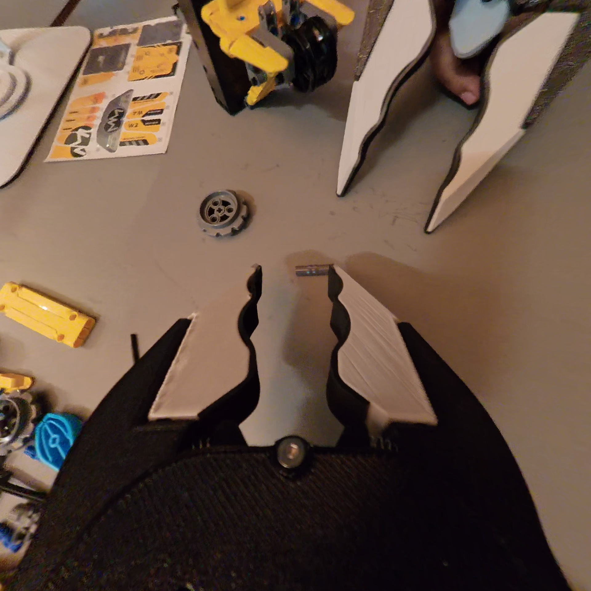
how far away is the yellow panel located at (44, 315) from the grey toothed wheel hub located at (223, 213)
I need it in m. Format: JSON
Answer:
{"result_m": 0.155}
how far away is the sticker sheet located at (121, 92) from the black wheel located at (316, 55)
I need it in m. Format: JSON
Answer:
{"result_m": 0.236}
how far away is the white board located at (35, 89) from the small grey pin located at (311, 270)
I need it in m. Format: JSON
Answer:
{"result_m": 0.374}
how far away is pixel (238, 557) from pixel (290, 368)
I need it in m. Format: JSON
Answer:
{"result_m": 0.123}
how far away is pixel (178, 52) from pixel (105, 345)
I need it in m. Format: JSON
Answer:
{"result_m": 0.303}
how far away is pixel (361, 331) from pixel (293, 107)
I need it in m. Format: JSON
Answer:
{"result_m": 0.223}
